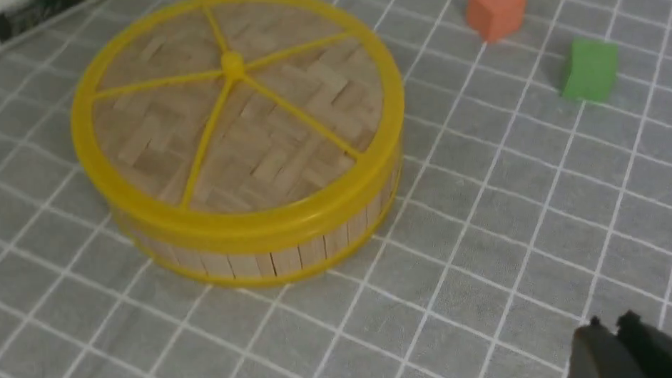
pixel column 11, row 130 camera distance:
549mm
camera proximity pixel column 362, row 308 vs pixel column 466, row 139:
Pixel column 362, row 308
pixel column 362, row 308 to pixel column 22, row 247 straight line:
253mm
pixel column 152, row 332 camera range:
442mm
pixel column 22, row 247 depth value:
484mm
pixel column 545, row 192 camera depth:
495mm
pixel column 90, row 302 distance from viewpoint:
457mm
